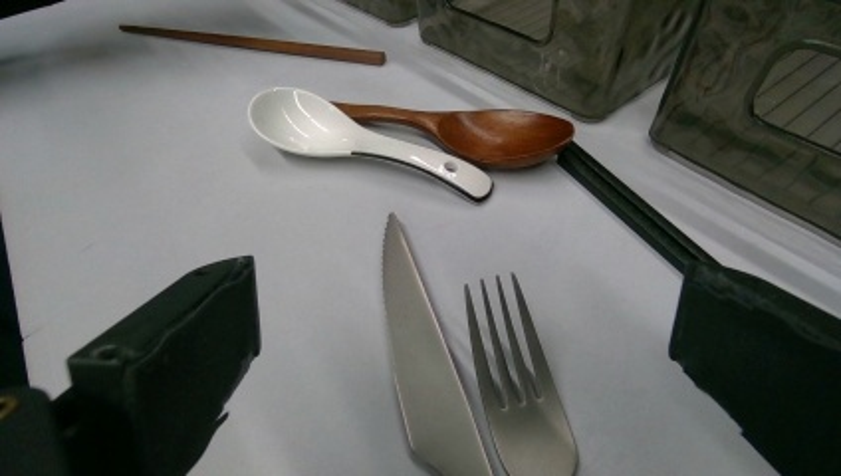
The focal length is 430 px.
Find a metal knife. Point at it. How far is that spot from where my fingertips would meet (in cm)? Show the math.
Where the fingertips would meet: at (454, 263), depth ≈ 11.2 cm
Metal knife: at (445, 441), depth ≈ 12.8 cm
Ahead = object depth - fingertip depth = 12.8 - 11.2 = 1.6 cm
Right of the fingertips ≈ -0.1 cm
Down from the fingertips ≈ 5.4 cm
Straight-line distance = √(ahead² + right² + down²) = √(1.6² + (-0.1)² + 5.4²) = 5.6 cm
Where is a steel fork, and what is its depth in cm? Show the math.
Position in the image: (524, 409)
Edges: (480, 393), (548, 370)
Apparent size = √((548 - 480)² + (393 - 370)²) = 72 px
True size ≈ 2.3 cm
Distance from the camera = focal length · true size / apparent size = 430 · 2.3 / 72 = 13.7 cm
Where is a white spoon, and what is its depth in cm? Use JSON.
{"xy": [296, 119], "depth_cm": 22.9}
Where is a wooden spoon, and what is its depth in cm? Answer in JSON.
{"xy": [498, 137], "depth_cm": 20.2}
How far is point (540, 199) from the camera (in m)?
0.192
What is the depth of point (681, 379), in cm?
13.6
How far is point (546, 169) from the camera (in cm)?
20.4
